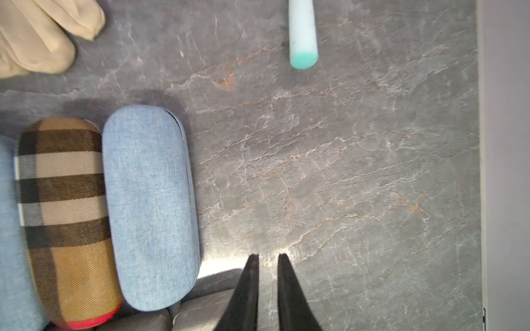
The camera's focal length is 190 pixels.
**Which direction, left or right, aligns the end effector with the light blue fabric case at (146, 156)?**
left

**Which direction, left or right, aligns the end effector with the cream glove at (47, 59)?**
left

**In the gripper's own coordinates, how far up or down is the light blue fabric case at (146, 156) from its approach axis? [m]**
up by 0.024 meters

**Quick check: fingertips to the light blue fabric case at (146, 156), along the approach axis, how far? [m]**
0.072 meters

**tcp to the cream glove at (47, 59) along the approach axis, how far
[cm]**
10.9 centimeters

